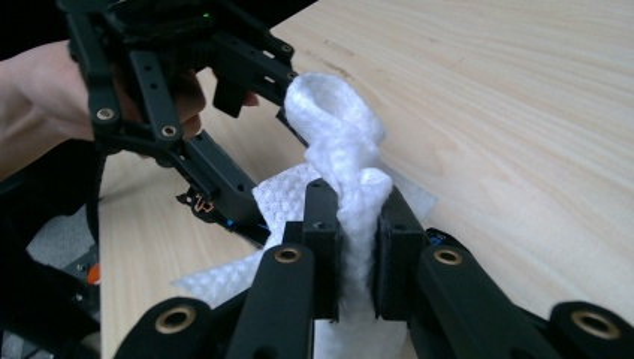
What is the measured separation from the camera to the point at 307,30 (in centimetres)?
40.8

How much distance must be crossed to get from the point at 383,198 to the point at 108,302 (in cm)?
22.8

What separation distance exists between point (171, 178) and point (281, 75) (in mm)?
179

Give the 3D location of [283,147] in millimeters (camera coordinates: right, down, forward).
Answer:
(-28, -27, 272)

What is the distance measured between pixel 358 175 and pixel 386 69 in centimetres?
23.3

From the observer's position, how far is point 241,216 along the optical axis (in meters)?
0.131

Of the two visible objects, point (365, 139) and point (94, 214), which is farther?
point (94, 214)

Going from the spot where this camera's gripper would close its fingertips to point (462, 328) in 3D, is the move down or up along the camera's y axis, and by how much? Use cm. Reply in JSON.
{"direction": "down", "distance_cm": 1.6}

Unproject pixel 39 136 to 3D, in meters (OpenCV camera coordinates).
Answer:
(-0.179, -0.027, 0.208)

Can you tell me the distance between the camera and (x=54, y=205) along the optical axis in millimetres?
1132

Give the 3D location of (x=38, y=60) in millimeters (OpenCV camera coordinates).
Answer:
(-155, -66, 180)

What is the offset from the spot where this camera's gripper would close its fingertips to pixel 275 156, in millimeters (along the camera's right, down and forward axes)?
(-42, -25, 155)

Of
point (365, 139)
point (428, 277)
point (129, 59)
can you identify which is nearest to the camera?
point (428, 277)

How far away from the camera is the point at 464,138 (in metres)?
0.215

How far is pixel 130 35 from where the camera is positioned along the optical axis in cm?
14.2

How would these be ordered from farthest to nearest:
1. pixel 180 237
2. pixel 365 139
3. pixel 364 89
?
pixel 364 89 > pixel 180 237 > pixel 365 139

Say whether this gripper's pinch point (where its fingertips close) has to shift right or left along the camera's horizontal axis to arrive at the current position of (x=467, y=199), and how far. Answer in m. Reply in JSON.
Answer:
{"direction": "right", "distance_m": 0.078}

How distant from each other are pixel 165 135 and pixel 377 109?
6.97 inches

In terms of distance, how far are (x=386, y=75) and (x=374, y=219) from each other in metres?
0.235

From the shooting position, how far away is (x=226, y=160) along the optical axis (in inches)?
5.17

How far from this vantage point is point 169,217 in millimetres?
262

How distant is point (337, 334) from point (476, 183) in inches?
5.61

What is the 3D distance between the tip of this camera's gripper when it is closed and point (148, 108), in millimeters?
87

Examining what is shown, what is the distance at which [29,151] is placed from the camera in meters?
0.215

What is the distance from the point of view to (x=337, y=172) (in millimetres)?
91

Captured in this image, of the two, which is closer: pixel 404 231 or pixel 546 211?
pixel 404 231
